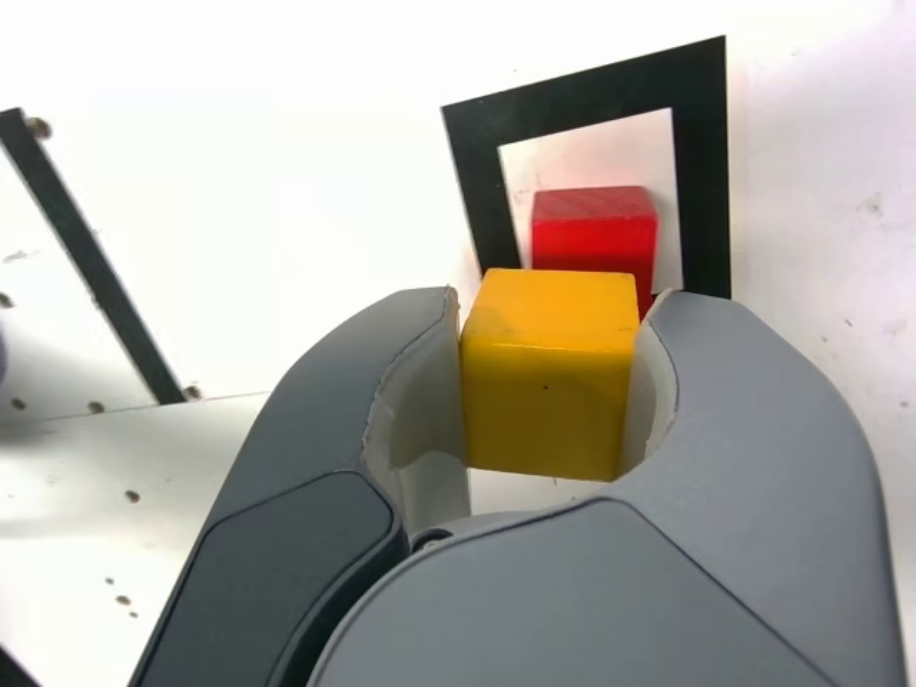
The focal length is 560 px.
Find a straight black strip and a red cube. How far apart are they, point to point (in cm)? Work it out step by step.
Straight black strip: at (86, 258), depth ≈ 26.0 cm
Red cube: at (594, 238), depth ≈ 17.8 cm
Gap in the image plane ≈ 21.8 cm
Depth gap = 26.0 − 17.8 = 8.2 cm
Distance = √(gap in the image plane² + depth gap²) = √(21.8² + 8.2²) = 23.3 cm
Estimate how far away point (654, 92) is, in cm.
19.2
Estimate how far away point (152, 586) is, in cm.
38.7
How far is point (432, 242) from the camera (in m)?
0.231
